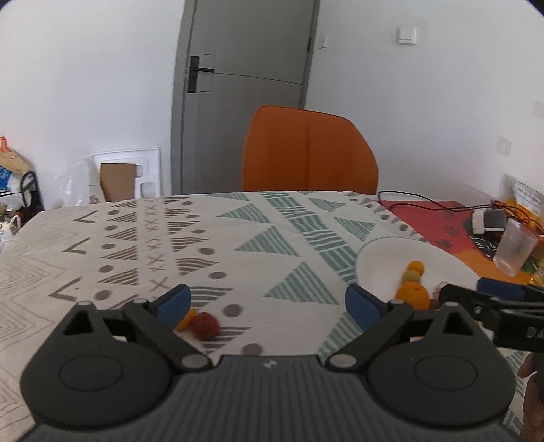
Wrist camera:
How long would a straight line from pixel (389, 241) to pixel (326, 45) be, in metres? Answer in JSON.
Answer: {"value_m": 1.533}
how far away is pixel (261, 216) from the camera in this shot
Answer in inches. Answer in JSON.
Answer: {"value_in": 15.3}
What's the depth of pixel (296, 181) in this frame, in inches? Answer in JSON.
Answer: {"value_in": 29.6}
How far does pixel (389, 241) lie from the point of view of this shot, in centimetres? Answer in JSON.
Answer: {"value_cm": 30.8}
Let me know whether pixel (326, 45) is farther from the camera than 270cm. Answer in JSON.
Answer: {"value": false}
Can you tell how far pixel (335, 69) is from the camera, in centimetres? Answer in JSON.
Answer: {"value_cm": 125.1}
